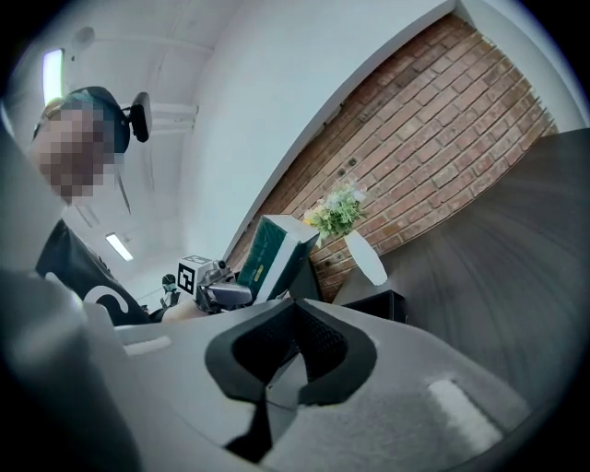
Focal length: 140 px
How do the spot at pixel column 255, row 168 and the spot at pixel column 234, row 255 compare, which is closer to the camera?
spot at pixel column 255, row 168

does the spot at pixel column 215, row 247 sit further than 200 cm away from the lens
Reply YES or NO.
NO

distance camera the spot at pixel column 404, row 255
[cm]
45.1

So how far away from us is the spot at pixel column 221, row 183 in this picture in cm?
100.3

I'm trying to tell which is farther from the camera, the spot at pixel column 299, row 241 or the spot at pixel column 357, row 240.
spot at pixel column 357, row 240

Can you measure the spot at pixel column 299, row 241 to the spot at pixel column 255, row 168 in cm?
73.8

